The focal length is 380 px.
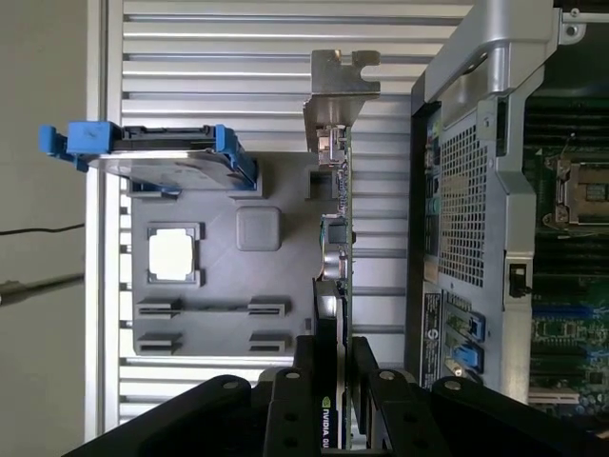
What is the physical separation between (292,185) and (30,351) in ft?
4.372

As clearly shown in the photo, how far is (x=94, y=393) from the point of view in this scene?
15.51 inches

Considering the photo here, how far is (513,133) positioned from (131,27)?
375 mm

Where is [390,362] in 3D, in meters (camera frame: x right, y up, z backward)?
(0.088, -0.133, -0.386)

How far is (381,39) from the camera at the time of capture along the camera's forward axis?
0.379 m

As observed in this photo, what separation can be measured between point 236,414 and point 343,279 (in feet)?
0.240

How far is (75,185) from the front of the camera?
125.1 cm

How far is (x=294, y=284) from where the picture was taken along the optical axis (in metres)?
0.382

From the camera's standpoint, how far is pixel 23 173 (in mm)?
1256

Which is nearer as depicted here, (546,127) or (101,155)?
(101,155)

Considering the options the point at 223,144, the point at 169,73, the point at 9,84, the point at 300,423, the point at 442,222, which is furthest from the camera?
the point at 9,84

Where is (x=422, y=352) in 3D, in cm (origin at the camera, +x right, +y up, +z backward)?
(11.5, -11.7, -36.5)

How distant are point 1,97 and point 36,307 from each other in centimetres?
71.1

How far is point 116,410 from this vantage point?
39.4cm

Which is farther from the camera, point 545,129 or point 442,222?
point 545,129

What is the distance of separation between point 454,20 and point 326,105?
0.312 m

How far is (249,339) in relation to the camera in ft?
1.215

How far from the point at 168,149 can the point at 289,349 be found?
234 millimetres

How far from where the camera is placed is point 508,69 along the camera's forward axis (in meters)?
0.216

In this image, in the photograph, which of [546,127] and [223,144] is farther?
[546,127]

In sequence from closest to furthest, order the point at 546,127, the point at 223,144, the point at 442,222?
1. the point at 223,144
2. the point at 442,222
3. the point at 546,127

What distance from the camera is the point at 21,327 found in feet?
4.087

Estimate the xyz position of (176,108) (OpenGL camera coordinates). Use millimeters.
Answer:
(-132, 128, -385)
